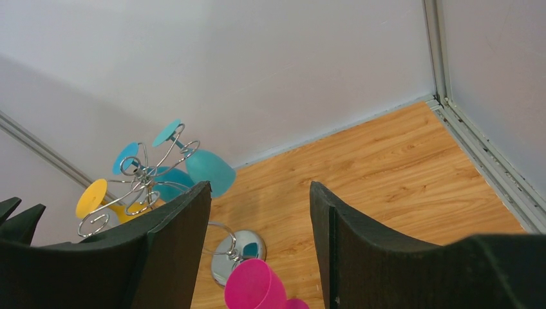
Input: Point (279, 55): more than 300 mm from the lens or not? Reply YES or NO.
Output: YES
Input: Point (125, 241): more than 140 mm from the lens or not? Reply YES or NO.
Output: NO
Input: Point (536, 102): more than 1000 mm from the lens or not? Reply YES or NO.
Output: NO
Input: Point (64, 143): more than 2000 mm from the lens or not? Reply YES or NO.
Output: NO
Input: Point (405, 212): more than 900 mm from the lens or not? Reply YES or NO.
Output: NO
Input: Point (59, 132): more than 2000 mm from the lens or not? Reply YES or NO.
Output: NO
